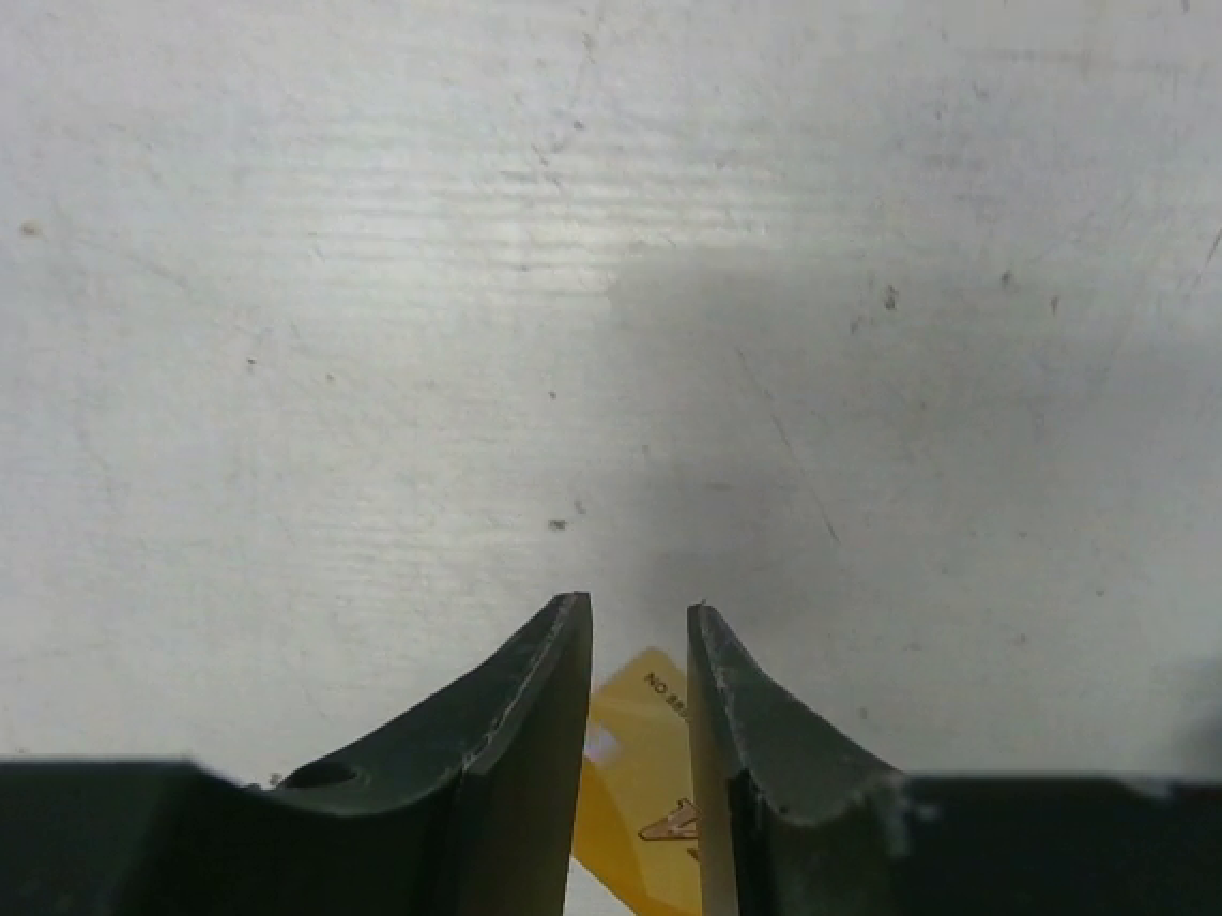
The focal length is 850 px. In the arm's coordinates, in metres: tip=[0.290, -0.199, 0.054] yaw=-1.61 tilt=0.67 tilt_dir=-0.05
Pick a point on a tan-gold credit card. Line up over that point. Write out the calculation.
Tan-gold credit card: at (636, 812)
Going straight down, the gripper lands at: (642, 560)
Offset right in the image ≈ -0.001 m
Offset up in the image ≈ -0.065 m
Image right, in the arm's axes = (cos(yaw), sin(yaw)) = (cos(-1.61), sin(-1.61)) = (-0.039, -0.999)
Image up, in the arm's axes = (-sin(yaw), cos(yaw)) = (0.999, -0.039)
Move = offset right × image right + offset up × image up = -0.001 × (-0.039, -0.999) + (-0.065) × (0.999, -0.039) = (-0.065, 0.004) m
New position = tip + move = (0.290, -0.199) + (-0.065, 0.004) = (0.225, -0.195) m
Length of the move = √((-0.065)² + 0.004²) = 0.065 m
Lined up already (within 0.02 m)? 0.065 ≥ 0.02, so no
